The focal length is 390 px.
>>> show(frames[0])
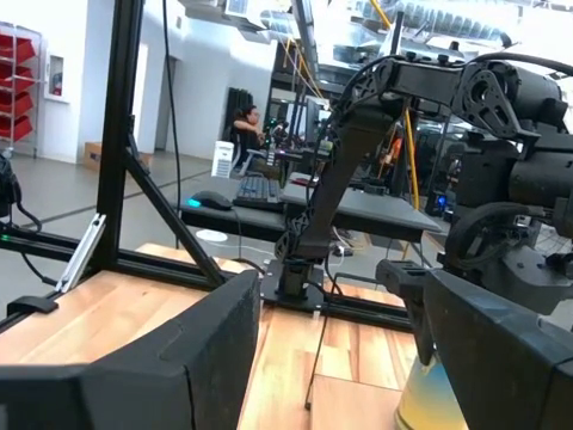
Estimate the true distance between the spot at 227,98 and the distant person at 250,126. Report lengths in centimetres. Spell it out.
Sixty-three centimetres
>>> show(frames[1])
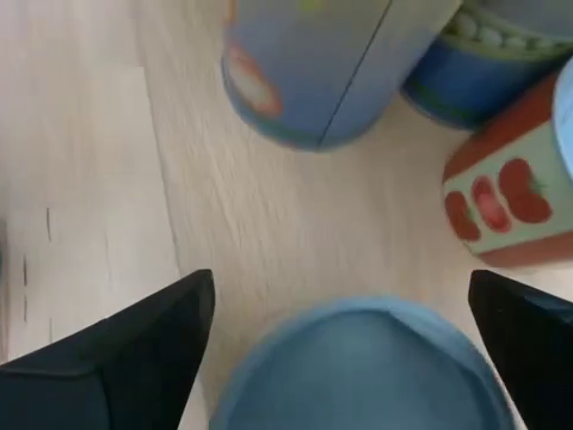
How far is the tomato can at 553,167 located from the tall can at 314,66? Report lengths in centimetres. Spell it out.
Seven centimetres
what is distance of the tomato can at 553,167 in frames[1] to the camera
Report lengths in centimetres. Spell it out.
Ten centimetres
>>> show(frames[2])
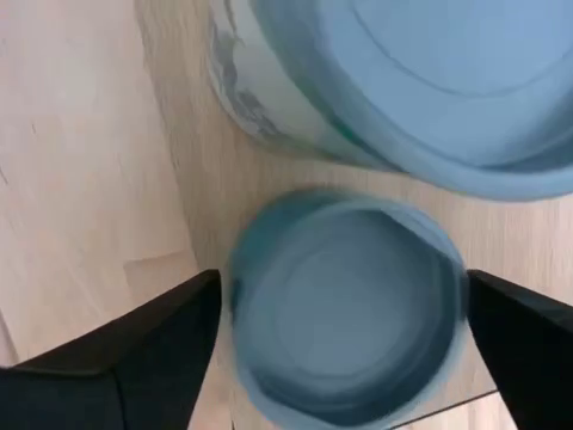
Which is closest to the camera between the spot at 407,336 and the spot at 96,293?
The spot at 407,336
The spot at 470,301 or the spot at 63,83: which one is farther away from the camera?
The spot at 63,83
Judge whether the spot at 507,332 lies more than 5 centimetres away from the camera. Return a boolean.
True
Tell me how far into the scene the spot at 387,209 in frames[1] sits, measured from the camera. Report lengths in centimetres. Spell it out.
Fifteen centimetres
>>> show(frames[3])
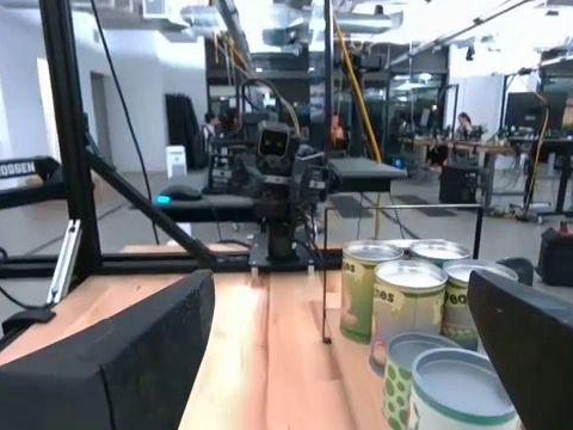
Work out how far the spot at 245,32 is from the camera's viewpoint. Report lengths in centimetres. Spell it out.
Four hundred seventy-two centimetres
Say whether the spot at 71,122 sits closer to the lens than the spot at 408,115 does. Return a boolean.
True
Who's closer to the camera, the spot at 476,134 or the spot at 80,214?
The spot at 80,214
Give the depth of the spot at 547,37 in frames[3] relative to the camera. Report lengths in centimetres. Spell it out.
Four hundred forty-eight centimetres
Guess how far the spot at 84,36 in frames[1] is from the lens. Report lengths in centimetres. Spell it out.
Twenty centimetres
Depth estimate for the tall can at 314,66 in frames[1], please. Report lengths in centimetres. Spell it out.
Ten centimetres
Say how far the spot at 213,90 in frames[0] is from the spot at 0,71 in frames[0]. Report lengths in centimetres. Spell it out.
Two hundred forty-two centimetres
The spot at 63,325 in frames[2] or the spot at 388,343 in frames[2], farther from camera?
The spot at 63,325 in frames[2]
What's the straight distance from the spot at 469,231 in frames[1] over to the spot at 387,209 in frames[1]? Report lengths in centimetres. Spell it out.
Three centimetres
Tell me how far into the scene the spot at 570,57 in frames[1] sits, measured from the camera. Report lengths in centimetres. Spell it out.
Eleven centimetres
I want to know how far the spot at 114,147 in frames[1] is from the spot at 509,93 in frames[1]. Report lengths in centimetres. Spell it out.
Seventeen centimetres
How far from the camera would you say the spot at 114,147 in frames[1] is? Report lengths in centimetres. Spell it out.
Nineteen centimetres
